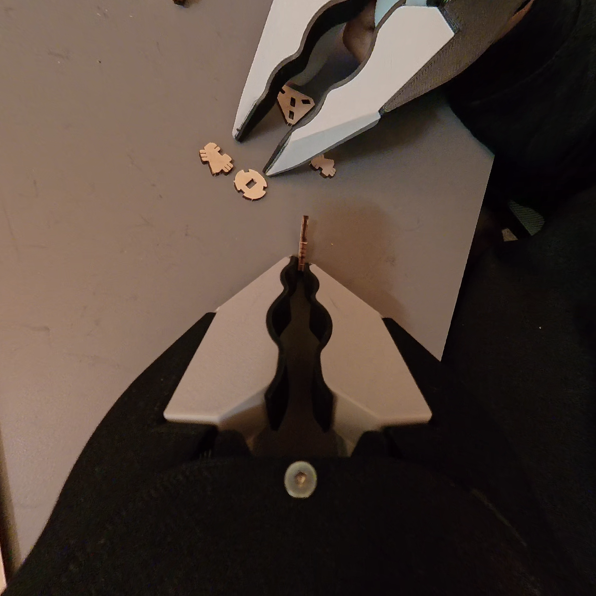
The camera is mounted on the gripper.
For this image, determine the depth of the spot at column 187, row 106. Measure in mm.
145
how much further back is the spot at column 191, row 191 compared to the grey table at pixel column 82, row 210
Measure in mm.
20
What's the straight distance from the spot at column 21, row 87 over to the spot at column 252, row 403 (mm)?
162
